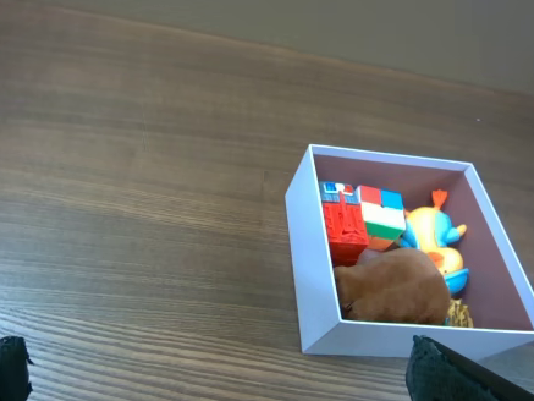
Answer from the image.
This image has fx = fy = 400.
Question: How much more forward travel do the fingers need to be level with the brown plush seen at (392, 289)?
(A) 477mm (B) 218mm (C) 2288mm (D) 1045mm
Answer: B

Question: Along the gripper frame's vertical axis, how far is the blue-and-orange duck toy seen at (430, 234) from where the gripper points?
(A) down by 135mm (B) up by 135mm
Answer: A

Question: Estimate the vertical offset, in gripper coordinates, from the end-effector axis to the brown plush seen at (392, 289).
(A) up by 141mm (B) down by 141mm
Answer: B

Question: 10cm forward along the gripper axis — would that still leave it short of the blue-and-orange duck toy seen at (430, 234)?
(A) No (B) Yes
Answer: B

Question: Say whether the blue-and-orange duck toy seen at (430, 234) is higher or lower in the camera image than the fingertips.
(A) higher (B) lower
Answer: A

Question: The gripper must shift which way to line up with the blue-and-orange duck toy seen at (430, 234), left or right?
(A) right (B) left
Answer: A

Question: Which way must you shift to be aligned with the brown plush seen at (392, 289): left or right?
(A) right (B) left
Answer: A

